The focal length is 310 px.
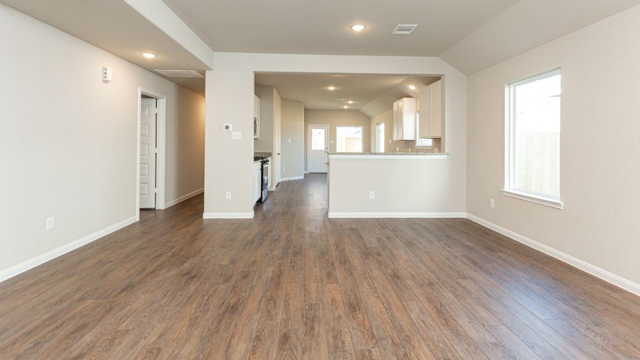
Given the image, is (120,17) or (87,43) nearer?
(120,17)

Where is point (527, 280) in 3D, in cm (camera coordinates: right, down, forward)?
(169, 82, 256)

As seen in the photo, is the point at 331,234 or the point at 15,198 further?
the point at 331,234

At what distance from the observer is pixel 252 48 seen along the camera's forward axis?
14.9ft

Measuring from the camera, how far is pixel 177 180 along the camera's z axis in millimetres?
6219

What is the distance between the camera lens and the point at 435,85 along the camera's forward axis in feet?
17.3

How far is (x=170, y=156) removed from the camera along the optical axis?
5.84 metres

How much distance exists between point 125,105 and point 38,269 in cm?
239

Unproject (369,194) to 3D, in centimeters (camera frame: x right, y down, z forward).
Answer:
(79, 23, 505)

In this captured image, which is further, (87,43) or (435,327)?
(87,43)

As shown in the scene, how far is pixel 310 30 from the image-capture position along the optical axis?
381 centimetres

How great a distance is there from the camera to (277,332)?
1.80 metres

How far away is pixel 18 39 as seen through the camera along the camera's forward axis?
8.68ft

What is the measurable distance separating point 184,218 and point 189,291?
2.74 m

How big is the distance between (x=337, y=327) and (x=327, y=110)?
10.7 meters

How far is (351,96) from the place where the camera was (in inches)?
349

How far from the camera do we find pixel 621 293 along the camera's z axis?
2340 millimetres

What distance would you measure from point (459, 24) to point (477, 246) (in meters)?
2.53

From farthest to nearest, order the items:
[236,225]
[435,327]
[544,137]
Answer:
[236,225], [544,137], [435,327]

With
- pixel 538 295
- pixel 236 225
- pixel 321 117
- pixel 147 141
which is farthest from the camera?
pixel 321 117

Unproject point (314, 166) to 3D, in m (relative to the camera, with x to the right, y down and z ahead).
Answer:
(-0.24, -0.53, 12.43)

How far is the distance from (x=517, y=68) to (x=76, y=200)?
5.22 metres

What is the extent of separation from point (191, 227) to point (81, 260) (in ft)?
4.62
